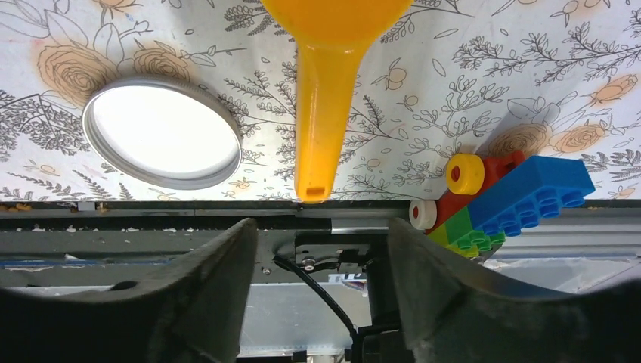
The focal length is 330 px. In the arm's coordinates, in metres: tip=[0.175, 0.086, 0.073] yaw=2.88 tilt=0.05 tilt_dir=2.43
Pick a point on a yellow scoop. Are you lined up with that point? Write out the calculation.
Yellow scoop: pixel (326, 106)
Where the gripper would land: (318, 161)
Offset right in the picture ≈ 0.005 m
Offset up in the picture ≈ 0.036 m
Picture right, in the arm's axes = (cos(yaw), sin(yaw)) = (cos(2.88), sin(2.88)) = (-0.966, 0.259)
Picture up, in the arm's axes = (-sin(yaw), cos(yaw)) = (-0.259, -0.966)
Move = offset right · picture right + offset up · picture up = 0.005 · (-0.966, 0.259) + 0.036 · (-0.259, -0.966) = (-0.014, -0.033) m
Target = tip + move = (0.175, 0.086) + (-0.014, -0.033) = (0.161, 0.053) m
Distance to move = √((-0.014)² + (-0.033)²) = 0.036 m
Lined up (within 0.02 m)? 0.036 ≥ 0.02, so no
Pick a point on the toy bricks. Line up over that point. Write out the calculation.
Toy bricks: pixel (521, 193)
Where the gripper would land: (318, 161)
Offset right in the picture ≈ 0.112 m
Offset up in the picture ≈ -0.015 m
Picture right, in the arm's axes = (cos(yaw), sin(yaw)) = (cos(2.88), sin(2.88)) = (-0.966, 0.259)
Picture up, in the arm's axes = (-sin(yaw), cos(yaw)) = (-0.259, -0.966)
Move = offset right · picture right + offset up · picture up = 0.112 · (-0.966, 0.259) + (-0.015) · (-0.259, -0.966) = (-0.104, 0.043) m
Target = tip + move = (0.175, 0.086) + (-0.104, 0.043) = (0.071, 0.129) m
Distance to move = √((-0.104)² + 0.043²) = 0.113 m
Already lined up (within 0.02 m)? 0.113 ≥ 0.02, so no
